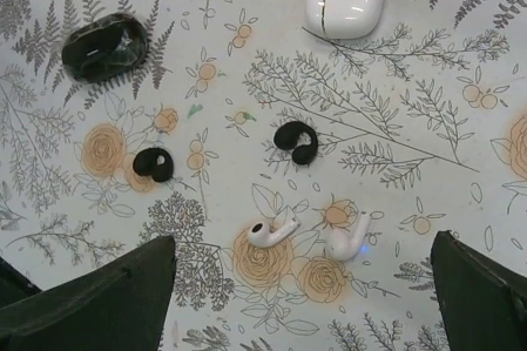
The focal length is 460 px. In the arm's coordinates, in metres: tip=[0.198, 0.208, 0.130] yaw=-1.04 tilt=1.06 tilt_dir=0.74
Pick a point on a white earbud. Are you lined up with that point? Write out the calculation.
White earbud: pixel (343, 245)
Spot straight below the gripper: (379, 250)
Error right in the picture ≈ -0.018 m
Error up in the picture ≈ 0.003 m
Picture right, in the arm's axes = (cos(yaw), sin(yaw)) = (cos(-1.04), sin(-1.04)) = (0.506, -0.862)
Picture up, in the arm's axes = (-sin(yaw), cos(yaw)) = (0.862, 0.506)
Move = error right × picture right + error up × picture up = -0.018 × (0.506, -0.862) + 0.003 × (0.862, 0.506) = (-0.007, 0.017) m
New position = tip + move = (0.198, 0.208) + (-0.007, 0.017) = (0.191, 0.225) m
Distance to move = √((-0.007)² + 0.017²) = 0.018 m
Lined up (within 0.02 m)? 0.018 < 0.02, so yes
